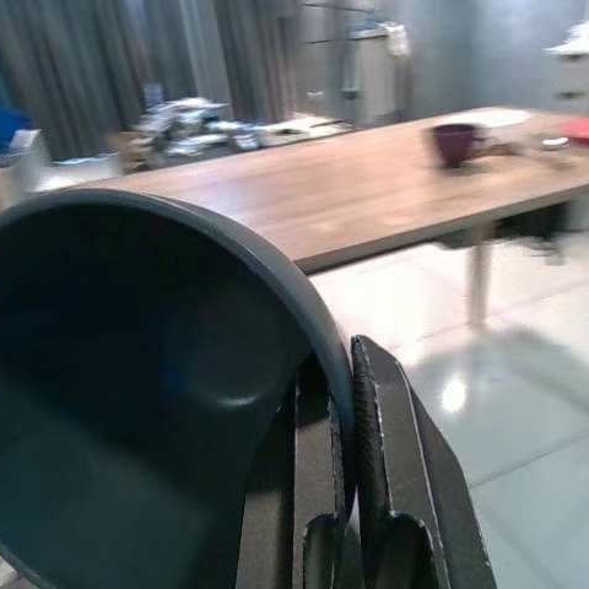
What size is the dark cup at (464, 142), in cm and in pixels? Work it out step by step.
Actual span ≈ 7.4 cm
Opposite edges: (437, 148), (483, 139)
Span in the image = sqrt((483 - 437)^2 + (148 - 139)^2) = 47 px
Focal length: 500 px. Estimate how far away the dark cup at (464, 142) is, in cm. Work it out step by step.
Distance = focal length * actual span / span in the image = 500 * 7.4 / 47 = 78.7 cm
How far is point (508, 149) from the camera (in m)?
0.91
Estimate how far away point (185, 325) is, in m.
0.15
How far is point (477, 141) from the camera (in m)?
0.82
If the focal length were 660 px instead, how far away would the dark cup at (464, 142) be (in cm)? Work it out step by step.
Distance = focal length * actual span / span in the image = 660 * 7.4 / 47 = 103.9 cm
